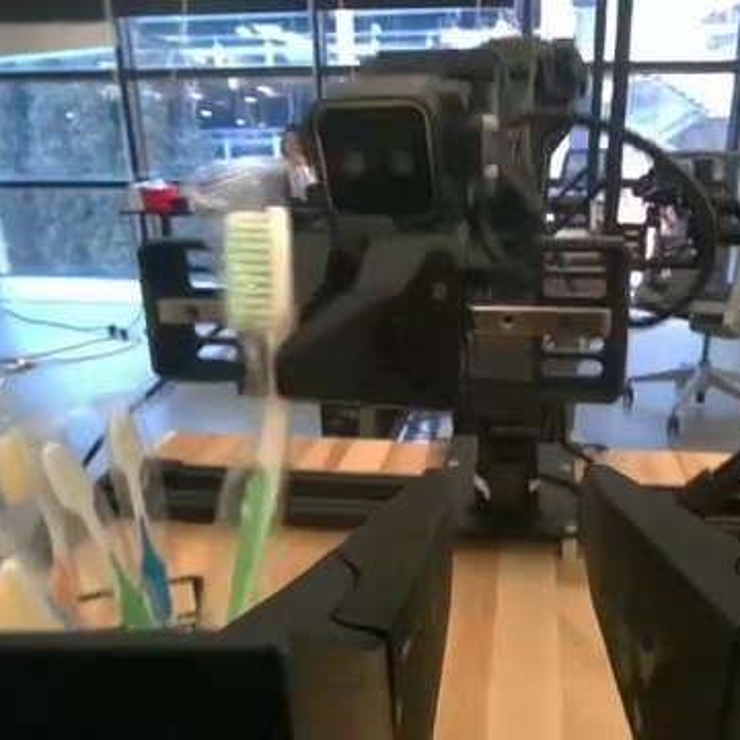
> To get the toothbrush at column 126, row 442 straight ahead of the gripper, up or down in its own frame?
down
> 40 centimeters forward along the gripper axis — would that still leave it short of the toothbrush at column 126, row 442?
nope
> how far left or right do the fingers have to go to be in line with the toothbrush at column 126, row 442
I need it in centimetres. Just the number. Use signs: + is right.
-17.5
